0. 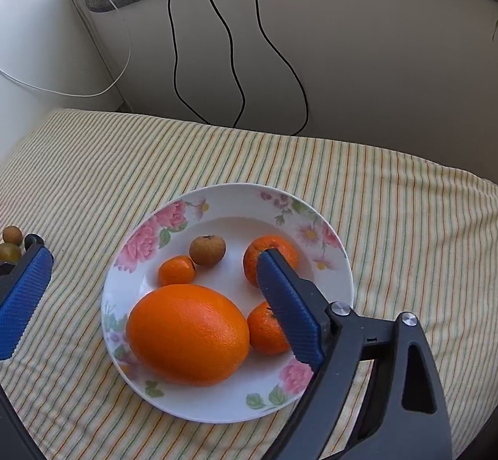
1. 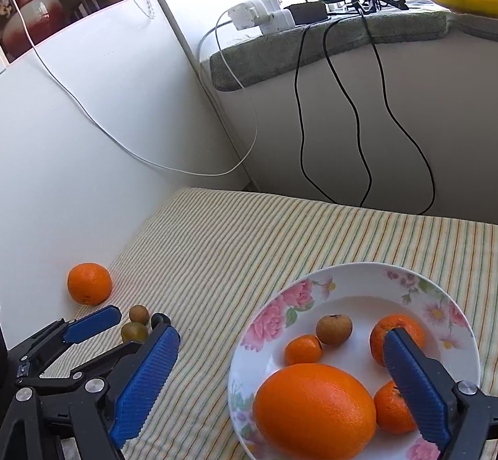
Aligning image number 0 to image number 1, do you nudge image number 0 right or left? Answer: right
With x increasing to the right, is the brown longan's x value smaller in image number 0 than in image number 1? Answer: yes
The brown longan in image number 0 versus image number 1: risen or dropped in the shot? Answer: risen
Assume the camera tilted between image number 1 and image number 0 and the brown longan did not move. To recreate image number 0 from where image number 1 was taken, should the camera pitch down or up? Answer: down
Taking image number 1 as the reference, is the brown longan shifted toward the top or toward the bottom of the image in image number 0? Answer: toward the top
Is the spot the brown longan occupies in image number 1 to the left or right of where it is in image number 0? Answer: right
